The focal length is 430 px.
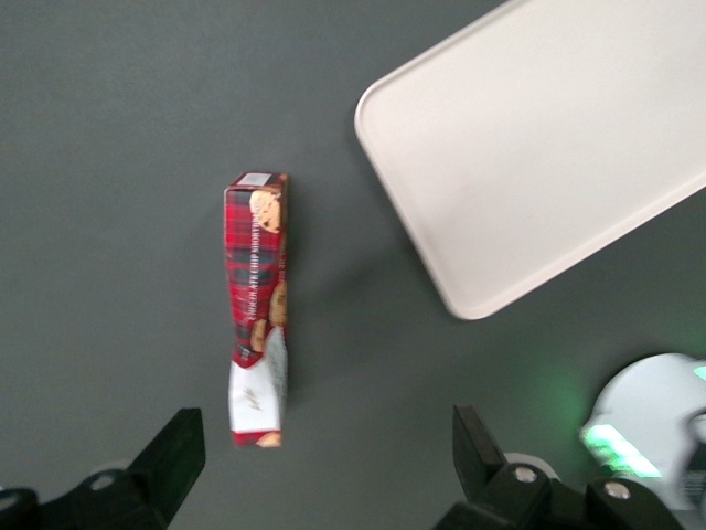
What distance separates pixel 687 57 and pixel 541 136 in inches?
6.47

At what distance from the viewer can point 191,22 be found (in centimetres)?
35.1

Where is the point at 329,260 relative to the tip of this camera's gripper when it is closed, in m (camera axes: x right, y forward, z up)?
(-0.015, 0.273, 0.063)

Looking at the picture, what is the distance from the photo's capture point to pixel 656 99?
435mm

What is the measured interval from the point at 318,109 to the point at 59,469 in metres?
0.467

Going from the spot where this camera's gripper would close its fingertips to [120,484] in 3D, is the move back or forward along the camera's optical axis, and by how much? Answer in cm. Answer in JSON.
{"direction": "back", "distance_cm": 6.1}

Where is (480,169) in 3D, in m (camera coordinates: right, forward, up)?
(0.125, 0.428, 0.101)

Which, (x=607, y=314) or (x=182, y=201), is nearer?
(x=182, y=201)

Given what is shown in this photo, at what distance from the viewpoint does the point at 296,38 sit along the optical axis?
366 millimetres

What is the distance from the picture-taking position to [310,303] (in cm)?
44.8

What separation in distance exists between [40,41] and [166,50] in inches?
3.68

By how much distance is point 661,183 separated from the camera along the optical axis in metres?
0.466

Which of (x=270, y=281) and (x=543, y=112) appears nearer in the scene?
(x=270, y=281)

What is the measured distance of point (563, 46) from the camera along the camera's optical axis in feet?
1.323

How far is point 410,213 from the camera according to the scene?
0.431 m

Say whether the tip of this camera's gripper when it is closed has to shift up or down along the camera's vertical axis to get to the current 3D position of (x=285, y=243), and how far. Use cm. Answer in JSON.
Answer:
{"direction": "up", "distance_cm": 7.9}

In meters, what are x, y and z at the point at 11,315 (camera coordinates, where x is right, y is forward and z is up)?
(-0.325, 0.402, -0.042)

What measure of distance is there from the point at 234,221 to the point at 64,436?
325mm

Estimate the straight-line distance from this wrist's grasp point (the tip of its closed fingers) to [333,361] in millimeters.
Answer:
314

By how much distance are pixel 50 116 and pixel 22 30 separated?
6.3 cm

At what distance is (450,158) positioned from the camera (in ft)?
1.377

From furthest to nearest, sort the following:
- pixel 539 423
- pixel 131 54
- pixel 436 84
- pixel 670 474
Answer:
1. pixel 539 423
2. pixel 670 474
3. pixel 436 84
4. pixel 131 54

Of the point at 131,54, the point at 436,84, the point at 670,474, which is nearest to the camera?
the point at 131,54

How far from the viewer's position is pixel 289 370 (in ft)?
1.534

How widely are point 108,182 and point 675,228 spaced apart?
0.599m

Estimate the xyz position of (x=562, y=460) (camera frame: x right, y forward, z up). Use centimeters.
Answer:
(27.3, 56.2, -25.1)

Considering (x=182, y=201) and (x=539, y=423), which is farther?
(x=539, y=423)
